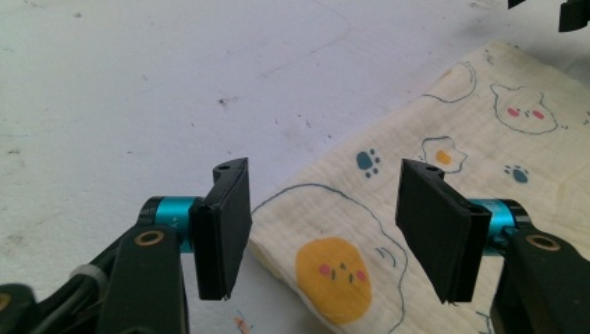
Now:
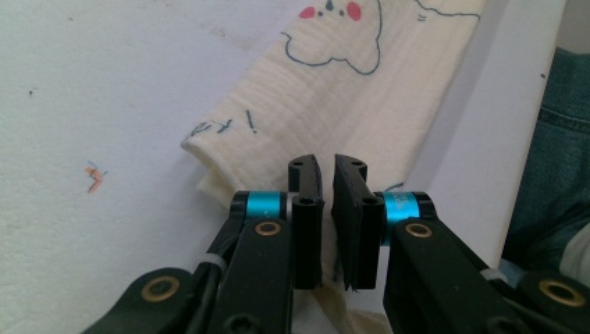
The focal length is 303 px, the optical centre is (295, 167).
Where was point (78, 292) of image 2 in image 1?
out of view
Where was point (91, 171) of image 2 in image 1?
[238, 323]
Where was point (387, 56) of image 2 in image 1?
hidden
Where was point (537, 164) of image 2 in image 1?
out of view
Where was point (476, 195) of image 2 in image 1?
out of view
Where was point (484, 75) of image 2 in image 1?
out of view
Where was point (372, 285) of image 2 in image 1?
on the gripper
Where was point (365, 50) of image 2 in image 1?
hidden
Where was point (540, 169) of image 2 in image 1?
out of view
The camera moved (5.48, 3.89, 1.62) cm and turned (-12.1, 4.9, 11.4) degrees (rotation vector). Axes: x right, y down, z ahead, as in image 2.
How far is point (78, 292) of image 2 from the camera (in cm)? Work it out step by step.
Match in image 1: out of view, so can't triangulate
Depth by eye ≈ 9.8 cm
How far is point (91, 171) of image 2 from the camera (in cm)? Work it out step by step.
Match in image 1: (238, 323)
Lens distortion: small
Without the rotation = (238, 323) rotated by (12.1, -4.9, -11.4) degrees = (241, 261)
Disparity in x = 241 - 91 = 150 px
Pixels from centre = 241 - 295 = -54 px
Depth = (focal length * move right - pixels from centre * move ahead) / disparity = (303 * 5.48 - (-54) * 1.62) / 150 = (1660.44 - (-87.48)) / 150 = 1747.92 / 150 = 11.7 cm
